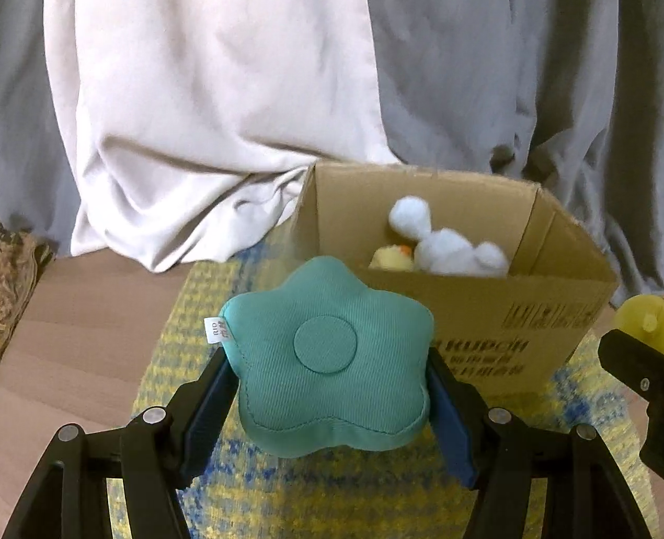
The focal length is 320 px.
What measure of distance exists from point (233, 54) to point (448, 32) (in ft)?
0.841

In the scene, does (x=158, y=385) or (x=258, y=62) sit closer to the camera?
(x=158, y=385)

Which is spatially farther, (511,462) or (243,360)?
(243,360)

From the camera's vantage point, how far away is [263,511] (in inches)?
7.41

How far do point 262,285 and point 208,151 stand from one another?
0.176m

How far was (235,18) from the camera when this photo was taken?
10.68 inches

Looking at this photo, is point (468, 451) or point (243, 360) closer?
point (468, 451)

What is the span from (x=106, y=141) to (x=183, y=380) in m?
0.267

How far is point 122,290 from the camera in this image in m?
0.372

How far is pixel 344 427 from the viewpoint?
3.51 inches

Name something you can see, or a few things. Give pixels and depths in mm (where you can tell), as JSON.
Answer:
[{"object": "teal star-shaped cushion", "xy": [330, 360], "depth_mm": 99}, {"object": "open cardboard box", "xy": [487, 323], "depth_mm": 186}, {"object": "yellow toy", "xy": [393, 260]}]

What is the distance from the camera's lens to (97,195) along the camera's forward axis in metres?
0.307

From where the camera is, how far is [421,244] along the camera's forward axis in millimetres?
275

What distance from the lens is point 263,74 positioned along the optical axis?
0.319 meters

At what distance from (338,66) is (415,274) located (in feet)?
1.074

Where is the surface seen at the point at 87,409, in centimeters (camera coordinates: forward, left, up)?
(23.7, 25.2, -14.5)

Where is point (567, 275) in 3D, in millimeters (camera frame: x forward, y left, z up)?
(227, -206, -5)

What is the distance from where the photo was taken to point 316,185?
0.292 meters
